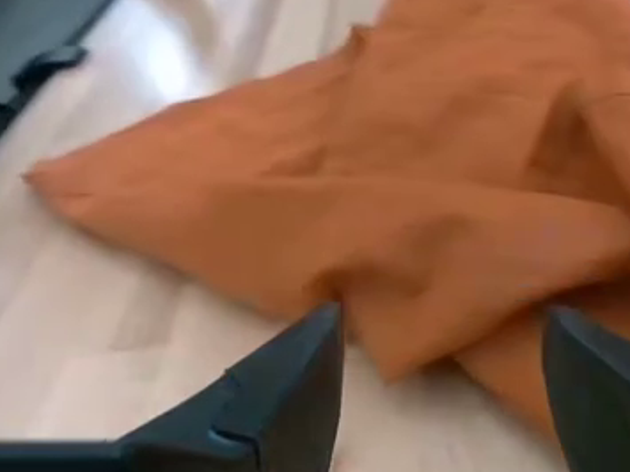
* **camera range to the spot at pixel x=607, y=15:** 28.8 centimetres
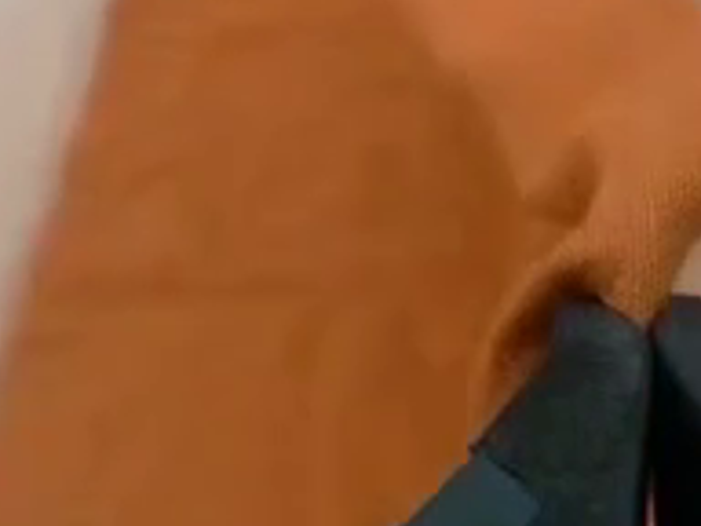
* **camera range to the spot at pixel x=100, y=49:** 50.3 centimetres
